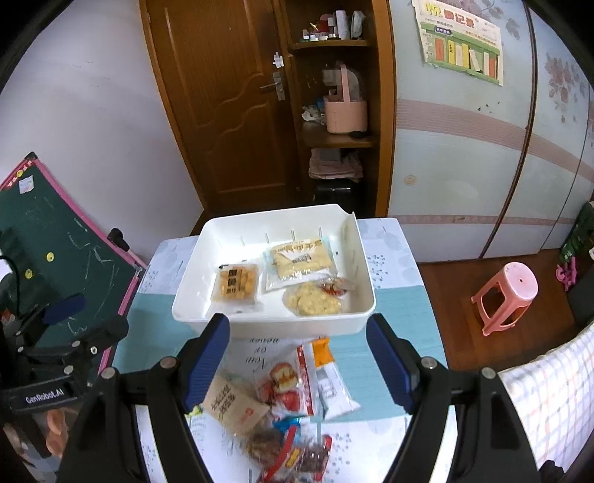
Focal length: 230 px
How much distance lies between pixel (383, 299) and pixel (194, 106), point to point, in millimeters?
It comes to 1541 millimeters.

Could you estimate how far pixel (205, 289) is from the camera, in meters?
Looks like 0.427 meters.

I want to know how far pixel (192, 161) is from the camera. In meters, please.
It's 1.456 meters away.

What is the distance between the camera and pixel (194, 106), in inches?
Roughly 44.9 inches from the viewpoint.

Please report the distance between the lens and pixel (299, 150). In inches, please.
I'd say 53.4 inches.

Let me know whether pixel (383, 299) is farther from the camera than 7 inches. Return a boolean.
true

